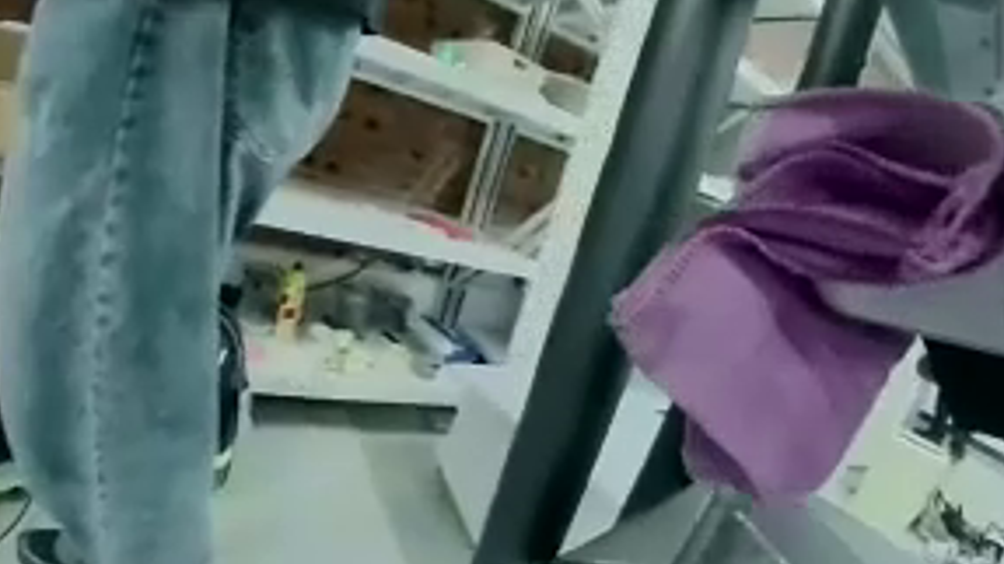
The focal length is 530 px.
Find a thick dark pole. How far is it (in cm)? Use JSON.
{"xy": [694, 36], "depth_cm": 22.2}
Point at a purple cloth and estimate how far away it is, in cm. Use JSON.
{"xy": [858, 187], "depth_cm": 13.8}
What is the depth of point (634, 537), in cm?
31.9
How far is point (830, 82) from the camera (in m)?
0.363
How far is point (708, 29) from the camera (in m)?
0.221
